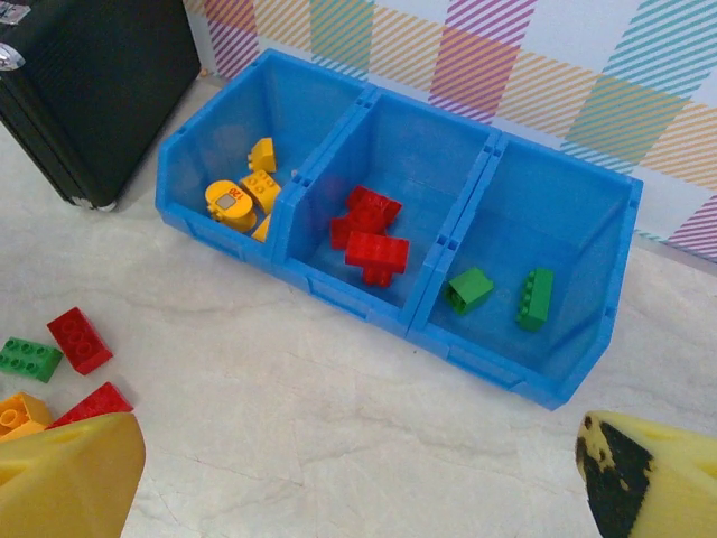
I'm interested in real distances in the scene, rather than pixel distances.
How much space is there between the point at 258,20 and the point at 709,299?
0.669 meters

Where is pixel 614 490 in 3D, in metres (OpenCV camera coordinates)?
(0.049, 0.041, 0.081)

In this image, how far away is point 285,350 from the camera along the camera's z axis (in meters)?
0.456

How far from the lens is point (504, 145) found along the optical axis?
46.5 cm

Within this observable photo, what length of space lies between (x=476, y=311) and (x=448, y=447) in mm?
149

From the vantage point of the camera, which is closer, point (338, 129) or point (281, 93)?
point (338, 129)

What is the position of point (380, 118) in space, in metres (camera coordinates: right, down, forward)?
(0.032, -0.181, 0.523)

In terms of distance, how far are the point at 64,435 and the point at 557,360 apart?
426 mm

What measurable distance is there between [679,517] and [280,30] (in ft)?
2.156

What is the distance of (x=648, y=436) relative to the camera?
0.076 meters

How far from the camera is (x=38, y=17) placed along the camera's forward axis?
386 millimetres

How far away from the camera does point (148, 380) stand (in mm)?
434

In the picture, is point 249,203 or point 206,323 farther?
point 249,203

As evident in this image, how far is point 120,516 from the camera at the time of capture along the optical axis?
0.281 ft

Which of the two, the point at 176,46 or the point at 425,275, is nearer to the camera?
the point at 425,275

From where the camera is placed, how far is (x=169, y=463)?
39.5 cm

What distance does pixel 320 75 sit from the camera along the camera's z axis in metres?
0.521

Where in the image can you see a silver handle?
(9, 57)
